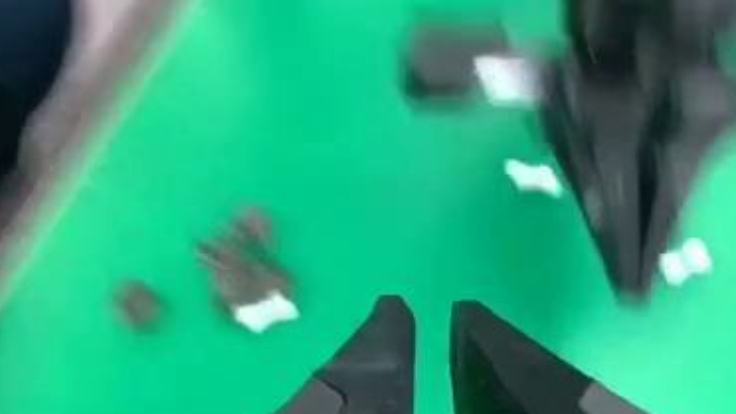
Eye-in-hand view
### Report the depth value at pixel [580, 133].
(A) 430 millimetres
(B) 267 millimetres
(B)

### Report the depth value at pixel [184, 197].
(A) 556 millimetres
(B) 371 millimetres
(B)

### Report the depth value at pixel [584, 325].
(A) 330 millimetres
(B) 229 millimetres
(A)

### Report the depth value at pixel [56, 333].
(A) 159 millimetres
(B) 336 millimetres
(B)

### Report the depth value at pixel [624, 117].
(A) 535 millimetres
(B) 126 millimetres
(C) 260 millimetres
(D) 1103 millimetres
(C)

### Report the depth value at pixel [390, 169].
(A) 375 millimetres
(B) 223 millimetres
(A)

